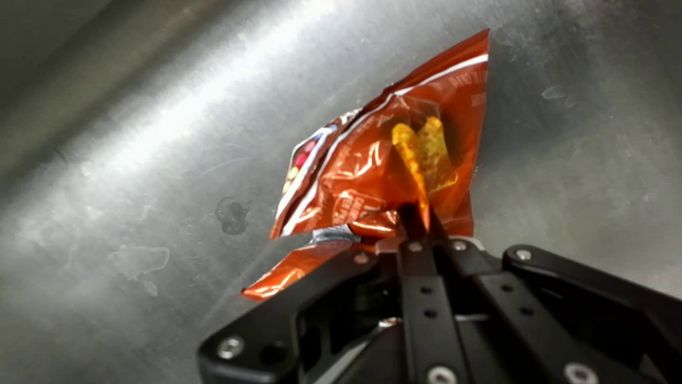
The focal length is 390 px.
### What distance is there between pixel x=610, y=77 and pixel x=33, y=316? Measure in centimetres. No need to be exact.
36

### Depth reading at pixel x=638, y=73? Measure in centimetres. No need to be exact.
21

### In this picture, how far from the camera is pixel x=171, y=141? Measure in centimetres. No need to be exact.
22

